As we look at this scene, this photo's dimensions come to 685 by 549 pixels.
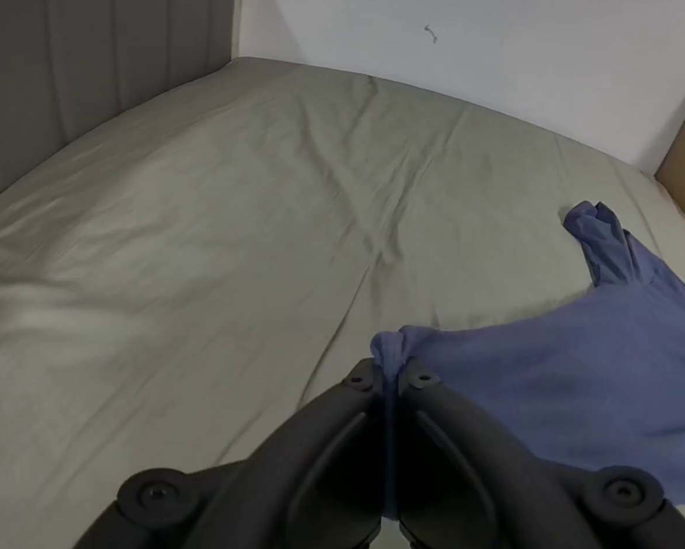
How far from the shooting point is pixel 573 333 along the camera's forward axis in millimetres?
285

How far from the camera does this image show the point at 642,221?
509 millimetres

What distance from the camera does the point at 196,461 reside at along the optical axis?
7.73 inches

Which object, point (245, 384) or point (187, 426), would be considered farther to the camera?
point (245, 384)

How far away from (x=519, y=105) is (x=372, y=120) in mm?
548

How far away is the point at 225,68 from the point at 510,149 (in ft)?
2.547

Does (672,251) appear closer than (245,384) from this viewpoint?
No

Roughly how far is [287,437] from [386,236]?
1.033ft

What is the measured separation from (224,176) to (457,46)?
76.1 cm

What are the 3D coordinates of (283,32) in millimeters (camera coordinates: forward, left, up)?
(811, 205, 715)

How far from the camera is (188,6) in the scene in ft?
1.816

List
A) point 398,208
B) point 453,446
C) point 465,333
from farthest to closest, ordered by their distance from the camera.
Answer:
point 398,208
point 465,333
point 453,446

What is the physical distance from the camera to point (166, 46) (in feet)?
1.836

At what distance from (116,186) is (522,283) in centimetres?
52.6

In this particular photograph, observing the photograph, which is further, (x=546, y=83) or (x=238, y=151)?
(x=546, y=83)

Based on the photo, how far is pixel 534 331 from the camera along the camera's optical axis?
28.6 cm

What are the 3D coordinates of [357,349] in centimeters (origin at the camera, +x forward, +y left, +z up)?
(27.3, -1.1, -6.3)

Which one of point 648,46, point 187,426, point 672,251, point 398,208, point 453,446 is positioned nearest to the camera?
point 453,446

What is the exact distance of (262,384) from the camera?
243 mm

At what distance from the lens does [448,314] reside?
30.6cm

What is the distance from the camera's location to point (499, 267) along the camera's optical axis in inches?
14.07

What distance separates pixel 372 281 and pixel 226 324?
0.142 m

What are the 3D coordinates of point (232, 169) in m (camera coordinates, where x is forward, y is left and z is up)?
(0.423, 0.153, 0.138)
